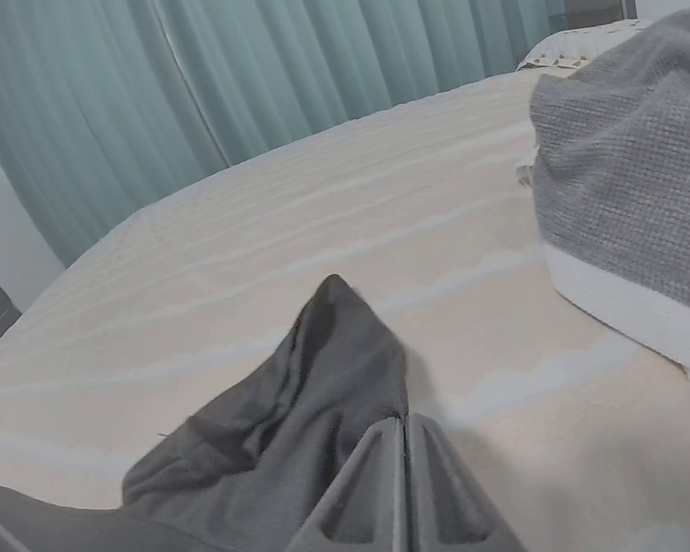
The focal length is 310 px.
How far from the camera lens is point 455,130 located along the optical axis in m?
0.414

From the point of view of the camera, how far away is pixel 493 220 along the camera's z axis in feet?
0.673

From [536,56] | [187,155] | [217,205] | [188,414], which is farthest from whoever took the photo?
[187,155]

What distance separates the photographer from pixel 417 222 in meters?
0.245

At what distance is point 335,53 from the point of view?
3.520 ft

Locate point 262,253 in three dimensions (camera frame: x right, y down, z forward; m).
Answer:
(-0.082, -0.022, 0.311)

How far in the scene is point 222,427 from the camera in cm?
13.5

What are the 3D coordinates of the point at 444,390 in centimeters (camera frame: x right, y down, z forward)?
(4.2, 5.0, 12.6)

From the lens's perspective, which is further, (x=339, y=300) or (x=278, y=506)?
(x=339, y=300)

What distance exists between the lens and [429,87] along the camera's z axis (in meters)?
1.117

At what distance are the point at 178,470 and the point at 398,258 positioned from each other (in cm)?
17.7

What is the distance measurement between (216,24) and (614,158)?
4.861ft

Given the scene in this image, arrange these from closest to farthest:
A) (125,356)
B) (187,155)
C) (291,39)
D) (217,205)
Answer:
(125,356), (217,205), (291,39), (187,155)

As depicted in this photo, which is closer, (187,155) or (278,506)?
(278,506)

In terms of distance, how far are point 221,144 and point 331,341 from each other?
56.15 inches

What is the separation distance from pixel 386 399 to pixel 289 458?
0.148ft

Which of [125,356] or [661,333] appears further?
[125,356]

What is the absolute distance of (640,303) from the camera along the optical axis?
0.096m

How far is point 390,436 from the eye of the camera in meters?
0.080

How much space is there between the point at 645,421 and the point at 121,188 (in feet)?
6.439

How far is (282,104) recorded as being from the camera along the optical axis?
3.953 ft

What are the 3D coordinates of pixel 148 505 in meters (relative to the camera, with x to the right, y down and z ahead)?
(-0.095, 0.106, 0.117)

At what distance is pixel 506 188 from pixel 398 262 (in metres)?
0.116
